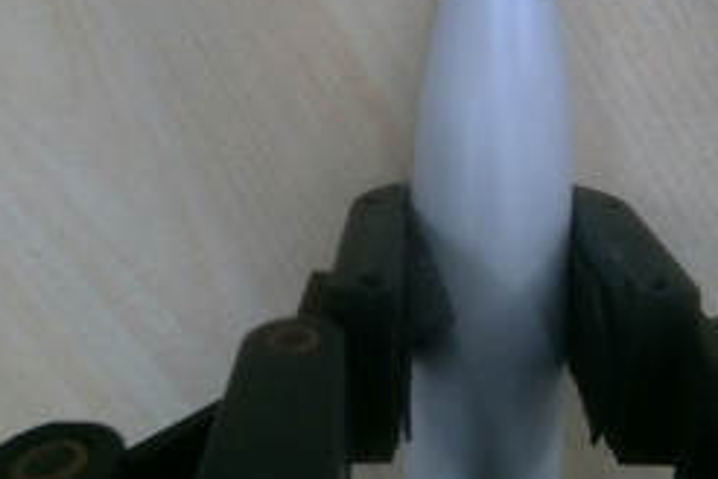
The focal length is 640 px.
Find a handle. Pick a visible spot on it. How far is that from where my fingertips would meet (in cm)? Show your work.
Where the fingertips would meet: at (475, 229), depth ≈ 11.2 cm
Handle: at (494, 106), depth ≈ 8.1 cm
Forward = object depth − fingertip depth = 8.1 − 11.2 = -3.1 cm
Right of the fingertips ≈ 0.0 cm
Down from the fingertips ≈ -1.8 cm
Straight-line distance = √(forward² + right² + down²) = √((-3.1)² + 0.0² + (-1.8)²) = 3.6 cm
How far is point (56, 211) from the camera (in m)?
0.12
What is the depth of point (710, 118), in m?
0.11
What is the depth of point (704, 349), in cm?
6.8
